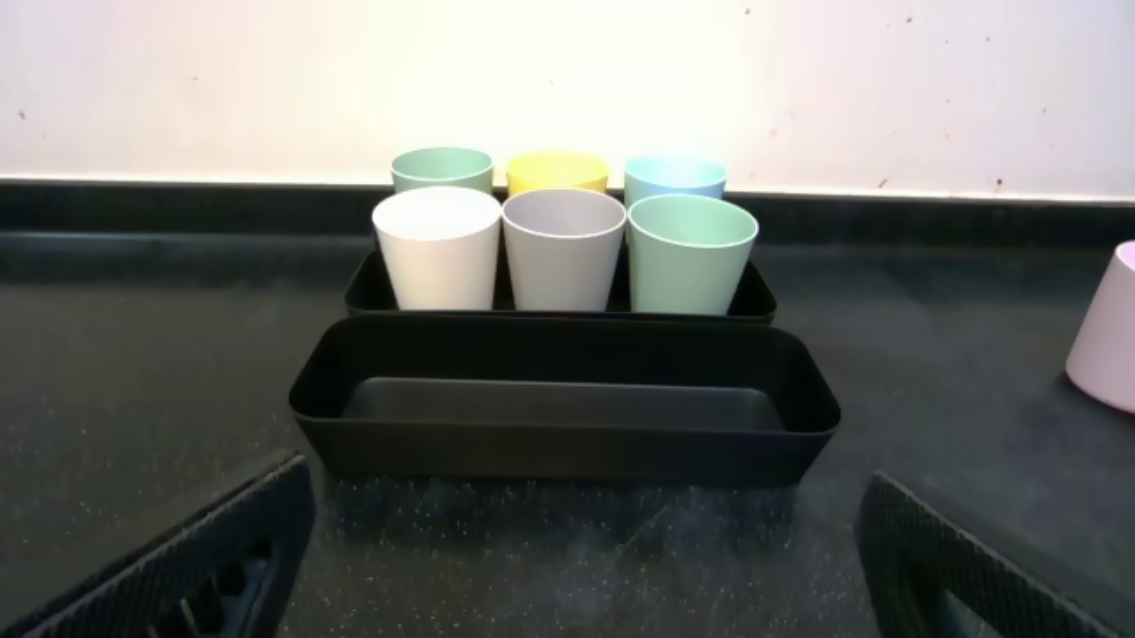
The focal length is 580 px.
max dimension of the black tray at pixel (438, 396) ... 26.0 cm
